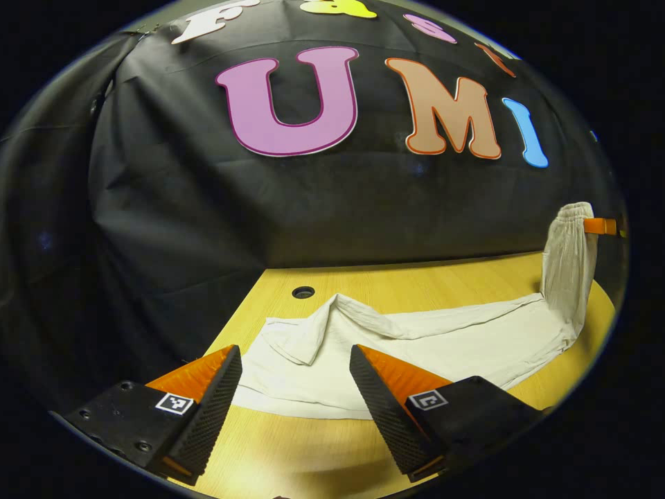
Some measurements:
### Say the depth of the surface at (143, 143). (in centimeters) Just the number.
33.7

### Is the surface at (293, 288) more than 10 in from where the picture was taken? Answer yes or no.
yes

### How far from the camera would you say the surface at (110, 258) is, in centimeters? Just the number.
36.8

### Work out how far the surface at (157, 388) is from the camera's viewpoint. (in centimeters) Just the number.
5.9

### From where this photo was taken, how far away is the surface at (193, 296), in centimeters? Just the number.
53.3

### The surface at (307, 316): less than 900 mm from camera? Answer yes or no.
yes

